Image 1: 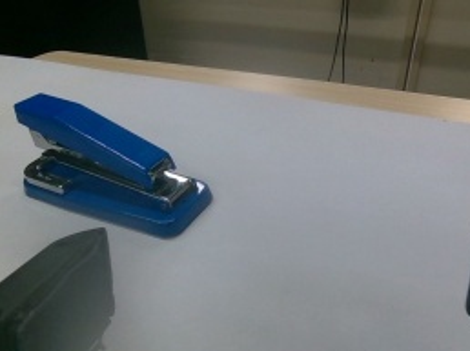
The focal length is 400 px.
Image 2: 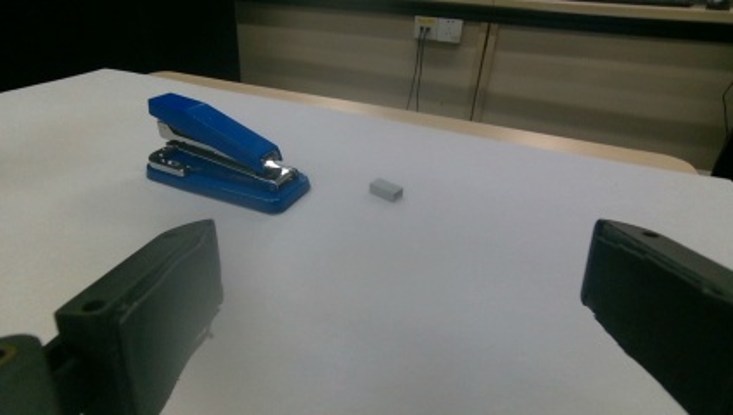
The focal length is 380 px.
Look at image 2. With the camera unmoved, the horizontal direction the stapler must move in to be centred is right.
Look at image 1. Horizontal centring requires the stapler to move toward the right.
